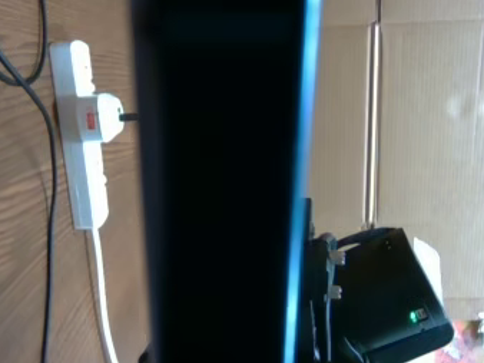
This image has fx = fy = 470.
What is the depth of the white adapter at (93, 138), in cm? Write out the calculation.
Real span ≈ 20.3 cm
Edge pixels: (80, 41), (105, 220)
Span in pixels = √((105 - 80)² + (220 - 41)²) = 181 px
Distance = focal length × real span / span in pixels = 470 × 20.3 / 181 = 52.7 cm
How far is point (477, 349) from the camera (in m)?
0.999
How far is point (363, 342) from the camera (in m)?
0.248
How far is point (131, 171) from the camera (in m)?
0.754
